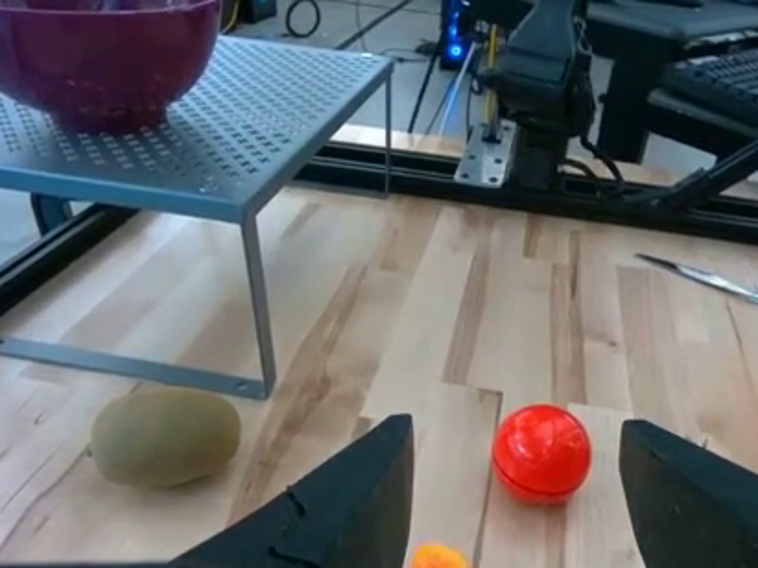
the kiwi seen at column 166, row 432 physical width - 4.9 cm
